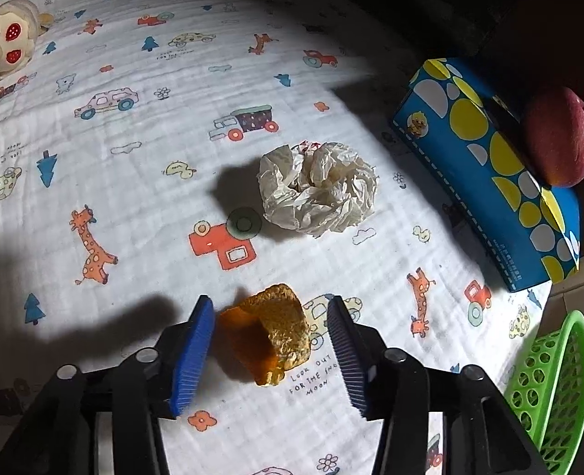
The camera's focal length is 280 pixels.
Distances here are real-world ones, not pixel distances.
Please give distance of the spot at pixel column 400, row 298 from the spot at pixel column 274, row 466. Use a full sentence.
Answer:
Measured point to point, the spot at pixel column 400, row 298 and the spot at pixel column 274, row 466 are 135 millimeters apart.
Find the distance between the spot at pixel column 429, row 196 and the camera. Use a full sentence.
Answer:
The spot at pixel column 429, row 196 is at a depth of 232 millimeters.
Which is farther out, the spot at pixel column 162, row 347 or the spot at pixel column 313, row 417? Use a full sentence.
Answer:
As for the spot at pixel column 162, row 347 and the spot at pixel column 313, row 417, the farther away is the spot at pixel column 313, row 417.
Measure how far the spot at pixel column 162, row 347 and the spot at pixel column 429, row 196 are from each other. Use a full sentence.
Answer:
The Euclidean distance from the spot at pixel column 162, row 347 to the spot at pixel column 429, row 196 measures 236 millimeters.
